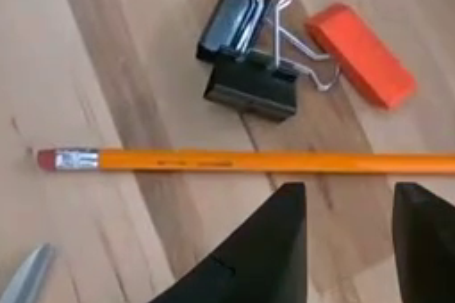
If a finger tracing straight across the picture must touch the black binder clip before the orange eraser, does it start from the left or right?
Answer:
left
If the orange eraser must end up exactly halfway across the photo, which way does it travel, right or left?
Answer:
left
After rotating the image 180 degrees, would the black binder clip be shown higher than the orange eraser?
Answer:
yes
